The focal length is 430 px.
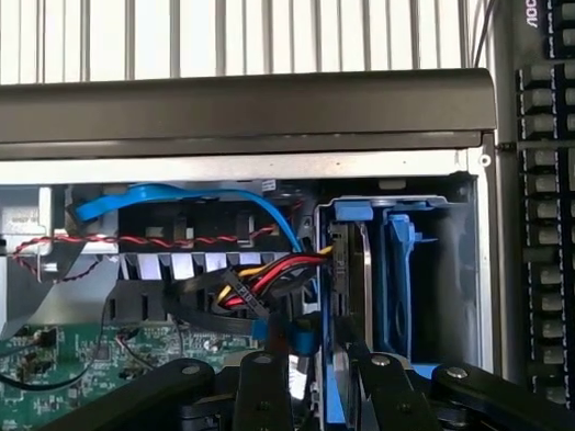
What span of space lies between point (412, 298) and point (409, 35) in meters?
0.242

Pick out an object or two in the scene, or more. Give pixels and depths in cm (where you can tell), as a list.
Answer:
- blue data cable (154, 194)
- disk (350, 307): 20.3 cm

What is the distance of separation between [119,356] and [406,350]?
0.765 ft

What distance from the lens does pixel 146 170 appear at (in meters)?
0.189

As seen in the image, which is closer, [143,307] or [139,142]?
[139,142]

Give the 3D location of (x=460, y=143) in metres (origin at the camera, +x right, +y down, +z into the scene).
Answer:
(0.073, -0.031, 0.184)

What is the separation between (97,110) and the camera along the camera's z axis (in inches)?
7.45

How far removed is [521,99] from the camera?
0.335m

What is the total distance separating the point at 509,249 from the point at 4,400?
16.79 inches

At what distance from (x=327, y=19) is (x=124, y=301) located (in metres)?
0.282

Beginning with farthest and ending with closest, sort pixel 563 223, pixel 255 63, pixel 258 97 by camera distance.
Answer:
pixel 255 63
pixel 563 223
pixel 258 97

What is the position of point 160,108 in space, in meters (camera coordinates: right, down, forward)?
(-0.056, -0.047, 0.188)

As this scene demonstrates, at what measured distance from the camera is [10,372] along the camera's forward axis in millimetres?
341

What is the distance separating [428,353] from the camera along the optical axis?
0.763 ft

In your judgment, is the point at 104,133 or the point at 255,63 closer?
the point at 104,133

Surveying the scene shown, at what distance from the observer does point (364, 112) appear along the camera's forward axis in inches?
7.28

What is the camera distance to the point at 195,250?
251 millimetres

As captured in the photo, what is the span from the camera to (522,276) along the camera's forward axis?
33.5 cm
